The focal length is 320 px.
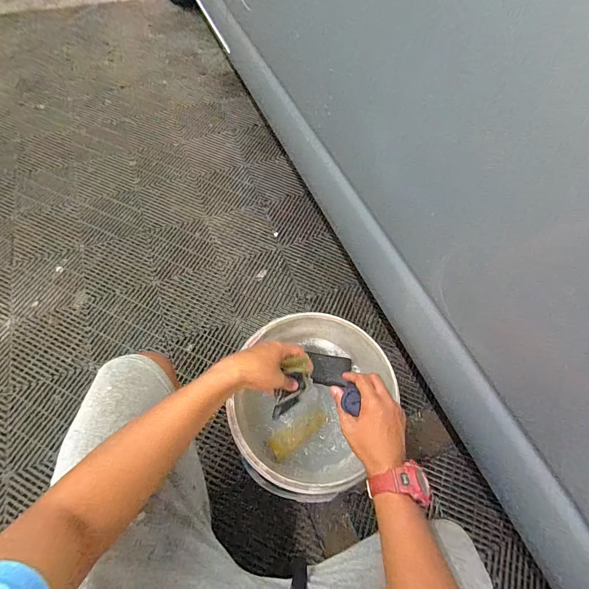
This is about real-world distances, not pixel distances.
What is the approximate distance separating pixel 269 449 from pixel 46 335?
71.9 centimetres

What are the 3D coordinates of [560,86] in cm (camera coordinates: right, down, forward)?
(46.4, -36.2, 55.6)

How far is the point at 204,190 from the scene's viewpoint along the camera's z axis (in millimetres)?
1148

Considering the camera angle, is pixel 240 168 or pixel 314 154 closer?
pixel 314 154

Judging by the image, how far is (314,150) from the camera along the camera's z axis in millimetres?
704

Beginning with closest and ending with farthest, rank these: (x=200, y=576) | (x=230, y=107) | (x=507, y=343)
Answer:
1. (x=200, y=576)
2. (x=507, y=343)
3. (x=230, y=107)

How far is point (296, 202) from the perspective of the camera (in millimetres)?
1137

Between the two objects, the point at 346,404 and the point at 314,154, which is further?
the point at 314,154

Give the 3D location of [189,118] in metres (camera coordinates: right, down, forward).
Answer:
(-0.432, -0.721, 1.310)

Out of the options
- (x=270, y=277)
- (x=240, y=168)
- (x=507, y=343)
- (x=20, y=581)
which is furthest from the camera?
(x=240, y=168)

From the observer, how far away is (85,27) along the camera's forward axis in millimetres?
1618

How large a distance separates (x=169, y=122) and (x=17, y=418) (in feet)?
3.732

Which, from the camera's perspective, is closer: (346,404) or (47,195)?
(346,404)

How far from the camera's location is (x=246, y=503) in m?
0.728

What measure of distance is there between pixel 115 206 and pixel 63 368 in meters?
0.564

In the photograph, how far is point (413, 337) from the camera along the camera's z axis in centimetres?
57.8

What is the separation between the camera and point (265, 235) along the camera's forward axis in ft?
3.511

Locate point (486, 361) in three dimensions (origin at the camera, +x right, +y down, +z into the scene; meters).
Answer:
(0.344, 0.121, 0.573)

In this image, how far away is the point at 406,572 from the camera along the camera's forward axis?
13.55 inches

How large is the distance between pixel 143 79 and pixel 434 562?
71.73 inches

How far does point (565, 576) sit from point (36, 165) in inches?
67.74

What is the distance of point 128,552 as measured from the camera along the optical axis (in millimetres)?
387

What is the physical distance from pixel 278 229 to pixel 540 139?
2.344 feet
